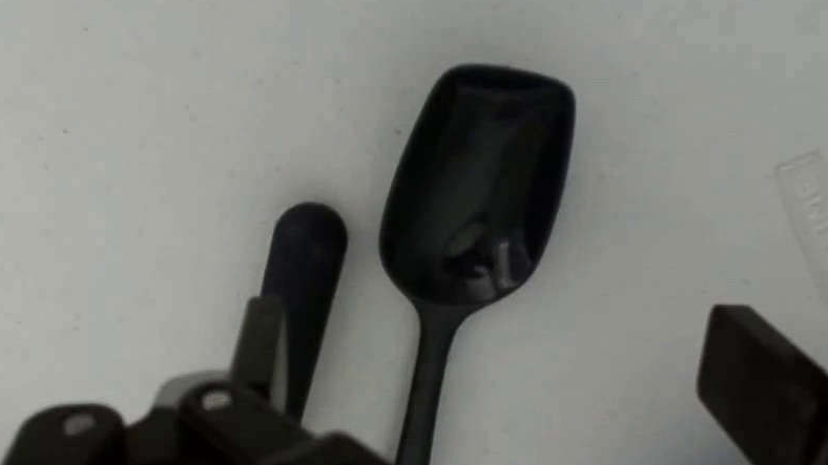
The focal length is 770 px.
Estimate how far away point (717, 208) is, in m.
0.26
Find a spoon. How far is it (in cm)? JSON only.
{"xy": [476, 188], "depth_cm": 22.0}
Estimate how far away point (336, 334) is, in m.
0.27
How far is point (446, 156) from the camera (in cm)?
21.9
